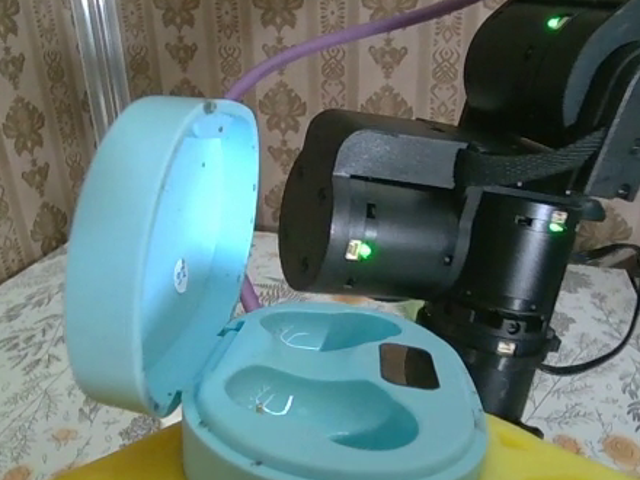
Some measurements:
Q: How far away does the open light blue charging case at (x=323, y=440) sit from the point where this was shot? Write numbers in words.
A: Six centimetres
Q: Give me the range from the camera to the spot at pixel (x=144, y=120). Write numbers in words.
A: Seven centimetres
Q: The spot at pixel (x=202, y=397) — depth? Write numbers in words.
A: Seven centimetres
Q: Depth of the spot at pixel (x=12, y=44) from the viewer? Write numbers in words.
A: Sixty-six centimetres
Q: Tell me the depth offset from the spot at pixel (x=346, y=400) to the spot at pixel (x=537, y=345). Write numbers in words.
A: Seventeen centimetres
